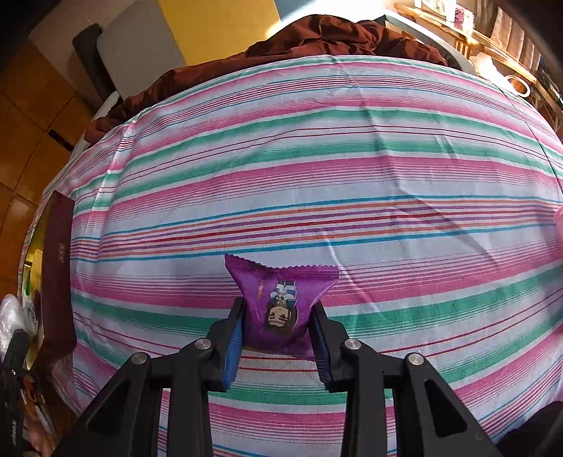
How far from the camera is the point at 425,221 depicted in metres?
0.129

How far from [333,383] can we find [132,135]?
41.4cm

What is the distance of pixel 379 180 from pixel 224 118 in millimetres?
179

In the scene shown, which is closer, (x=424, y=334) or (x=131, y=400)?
(x=131, y=400)

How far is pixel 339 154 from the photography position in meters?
0.162

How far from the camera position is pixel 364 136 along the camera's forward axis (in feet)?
0.533

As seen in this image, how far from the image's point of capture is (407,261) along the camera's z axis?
12.5cm

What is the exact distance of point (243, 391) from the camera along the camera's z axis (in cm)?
12.0

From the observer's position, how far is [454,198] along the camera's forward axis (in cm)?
12.7

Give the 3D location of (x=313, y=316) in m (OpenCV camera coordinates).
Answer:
(0.017, 0.033, 0.096)

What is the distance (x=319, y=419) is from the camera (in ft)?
0.337

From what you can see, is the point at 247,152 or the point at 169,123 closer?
the point at 247,152

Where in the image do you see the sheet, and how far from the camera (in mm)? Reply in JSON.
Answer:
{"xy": [316, 158], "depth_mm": 166}

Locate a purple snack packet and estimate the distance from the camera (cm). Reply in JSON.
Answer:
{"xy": [281, 299], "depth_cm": 9.7}

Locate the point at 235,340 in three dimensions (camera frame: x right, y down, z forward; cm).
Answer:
(-1.7, 4.0, 8.5)

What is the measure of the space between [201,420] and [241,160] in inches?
7.38

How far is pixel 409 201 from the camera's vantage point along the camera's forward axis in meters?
0.136

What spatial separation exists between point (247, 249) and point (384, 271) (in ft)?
0.312

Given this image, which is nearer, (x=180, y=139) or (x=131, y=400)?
(x=131, y=400)
